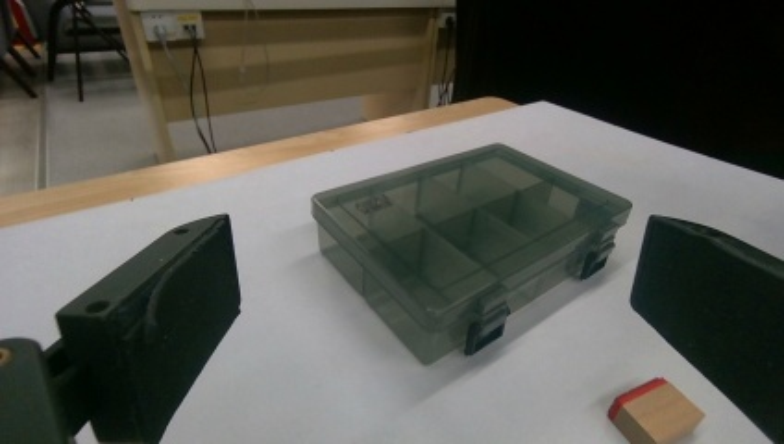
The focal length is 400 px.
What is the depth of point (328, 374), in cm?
21.7
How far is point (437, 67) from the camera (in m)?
1.877
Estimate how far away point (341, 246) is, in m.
0.267
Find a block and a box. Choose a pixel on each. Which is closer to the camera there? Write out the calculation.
Block: pixel (653, 413), depth ≈ 19.2 cm
Box: pixel (472, 243), depth ≈ 25.1 cm
Compare the depths: 19.2 < 25.1
Answer: block
